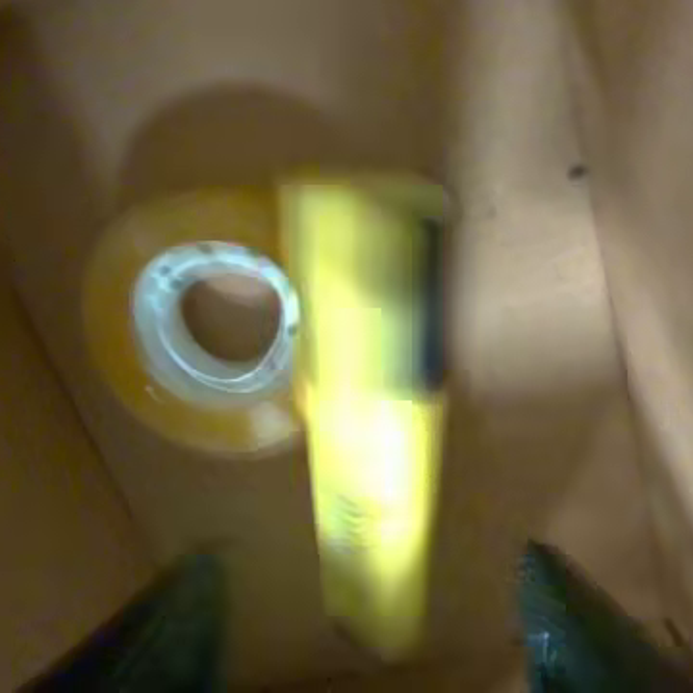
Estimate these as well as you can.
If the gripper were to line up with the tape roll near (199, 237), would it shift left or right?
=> Left
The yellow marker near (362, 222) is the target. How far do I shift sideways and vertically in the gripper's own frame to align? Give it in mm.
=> 2 mm left, then 45 mm up
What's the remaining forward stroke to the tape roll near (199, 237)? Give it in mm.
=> 53 mm
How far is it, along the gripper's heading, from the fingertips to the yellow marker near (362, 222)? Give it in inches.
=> 1.5 in
